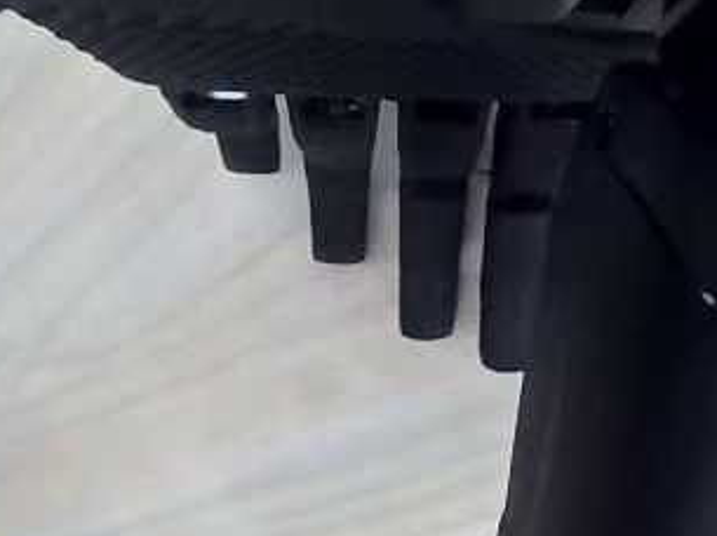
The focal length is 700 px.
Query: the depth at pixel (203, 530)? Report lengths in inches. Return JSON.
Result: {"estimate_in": 11.1}
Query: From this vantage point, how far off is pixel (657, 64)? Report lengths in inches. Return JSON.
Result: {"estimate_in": 2.1}
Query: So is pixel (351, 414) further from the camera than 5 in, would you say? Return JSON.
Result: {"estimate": true}
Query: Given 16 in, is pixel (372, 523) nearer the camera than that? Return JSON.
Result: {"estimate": true}
